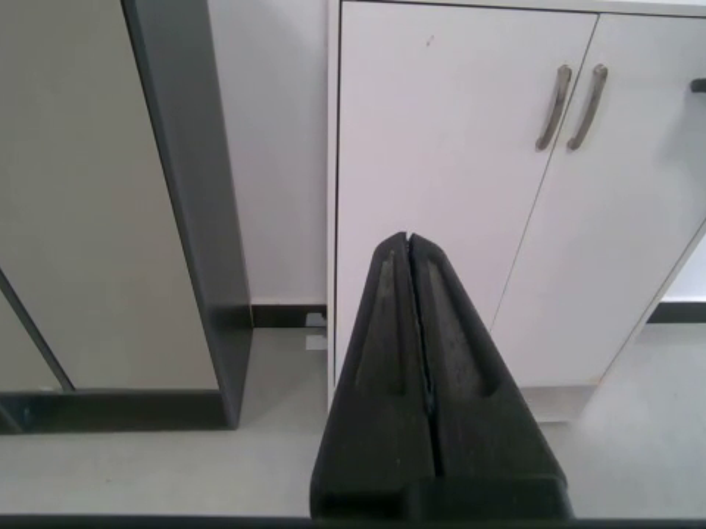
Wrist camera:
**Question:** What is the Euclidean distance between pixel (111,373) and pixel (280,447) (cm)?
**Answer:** Estimated: 30.6 centimeters.

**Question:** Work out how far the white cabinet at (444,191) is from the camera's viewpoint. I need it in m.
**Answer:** I'd estimate 0.560 meters.

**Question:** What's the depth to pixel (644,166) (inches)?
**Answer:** The depth is 21.6 inches.

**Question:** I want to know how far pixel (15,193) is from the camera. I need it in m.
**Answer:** Approximately 0.533 meters.

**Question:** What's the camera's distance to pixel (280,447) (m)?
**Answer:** About 0.847 meters from the camera.

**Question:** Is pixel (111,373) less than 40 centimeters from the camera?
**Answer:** No

